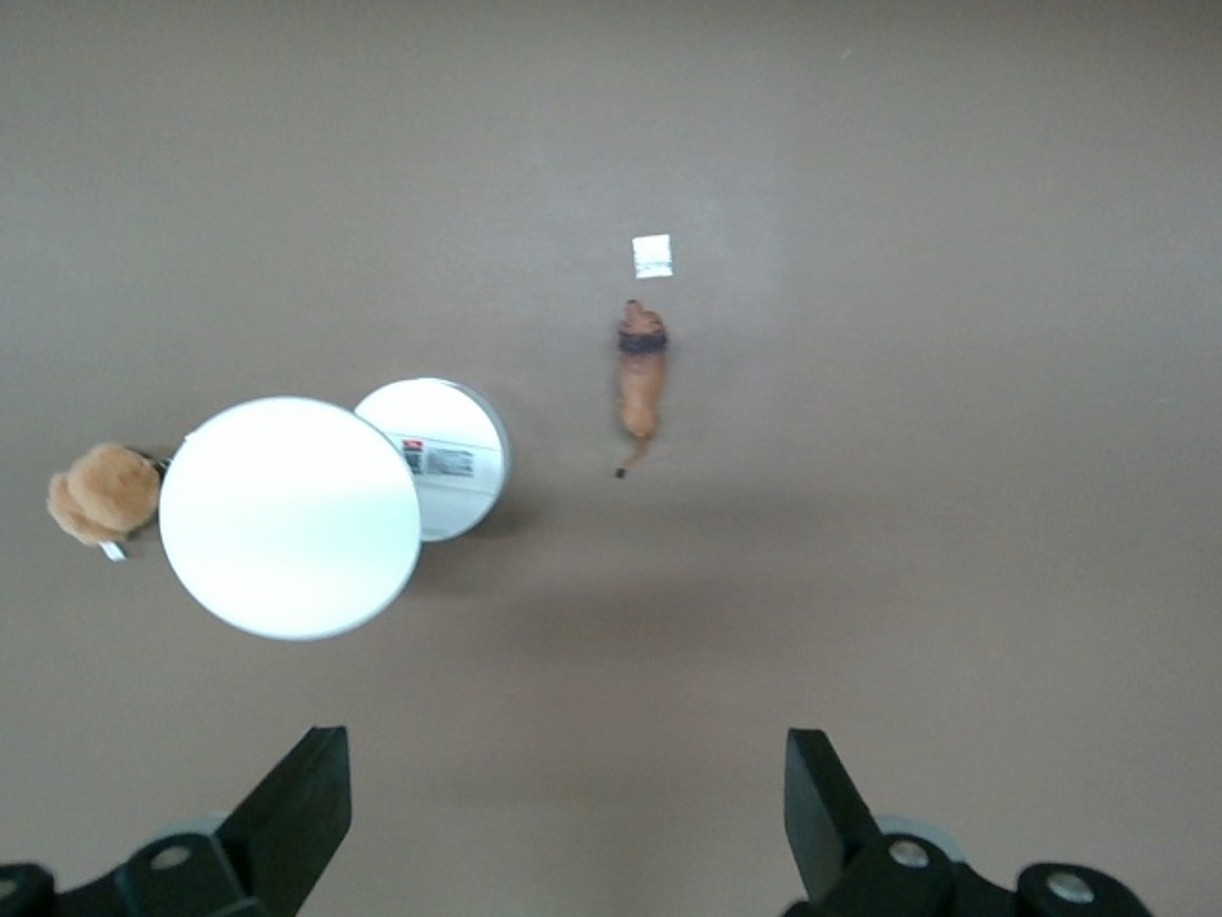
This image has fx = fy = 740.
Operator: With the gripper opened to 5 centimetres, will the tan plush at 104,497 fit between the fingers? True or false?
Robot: false
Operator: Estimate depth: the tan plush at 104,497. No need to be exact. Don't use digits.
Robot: fifty-three centimetres
